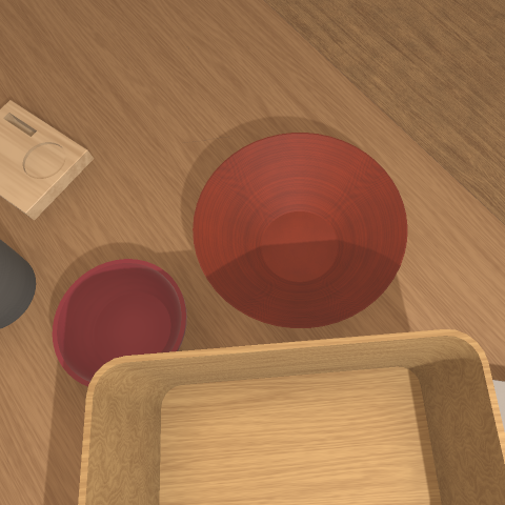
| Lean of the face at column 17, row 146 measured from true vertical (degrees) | 90° |
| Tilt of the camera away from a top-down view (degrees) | 22° |
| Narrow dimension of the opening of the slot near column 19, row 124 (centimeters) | 0.8 centimeters |
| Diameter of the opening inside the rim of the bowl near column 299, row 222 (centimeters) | 16.1 centimeters |
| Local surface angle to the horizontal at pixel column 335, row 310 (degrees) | 46° |
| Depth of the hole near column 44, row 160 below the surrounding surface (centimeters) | 0.3 centimeters |
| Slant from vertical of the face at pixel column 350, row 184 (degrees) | 45° |
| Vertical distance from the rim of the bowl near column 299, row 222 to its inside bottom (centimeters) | 4.7 centimeters |
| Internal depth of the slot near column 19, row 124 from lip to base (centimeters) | 1.3 centimeters |
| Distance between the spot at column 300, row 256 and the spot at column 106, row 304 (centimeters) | 16.4 centimeters |
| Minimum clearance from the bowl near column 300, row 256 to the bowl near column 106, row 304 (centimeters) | 2.7 centimeters |
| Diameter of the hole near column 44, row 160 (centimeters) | 3.9 centimeters |
